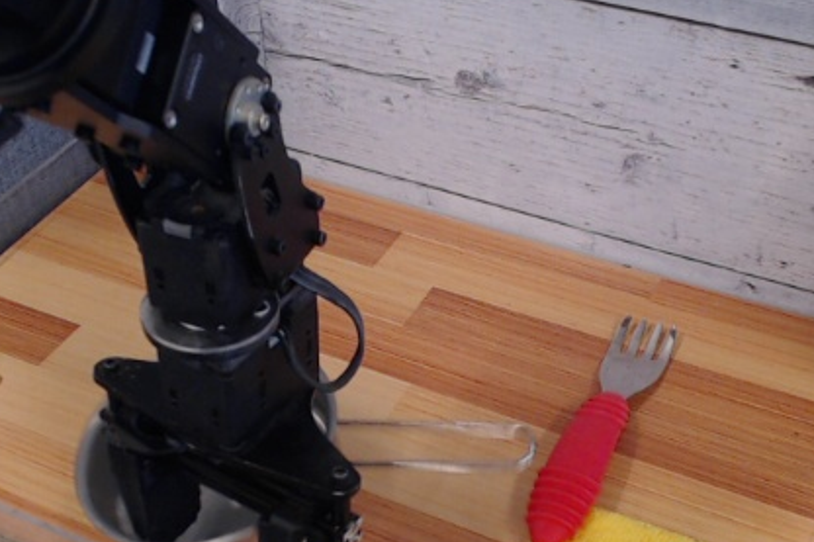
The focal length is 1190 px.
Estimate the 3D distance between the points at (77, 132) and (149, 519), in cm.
16.5
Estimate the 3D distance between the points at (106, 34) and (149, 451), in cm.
19.3
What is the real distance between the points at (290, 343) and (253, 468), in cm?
4.0
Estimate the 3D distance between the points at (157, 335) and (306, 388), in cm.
6.5
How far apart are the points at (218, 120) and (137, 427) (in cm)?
14.0
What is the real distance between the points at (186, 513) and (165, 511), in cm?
1.4
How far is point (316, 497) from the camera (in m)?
0.365
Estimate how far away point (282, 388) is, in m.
0.371
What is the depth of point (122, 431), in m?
0.391
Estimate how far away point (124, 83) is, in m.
0.253
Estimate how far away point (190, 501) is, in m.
0.426
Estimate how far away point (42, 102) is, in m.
0.226
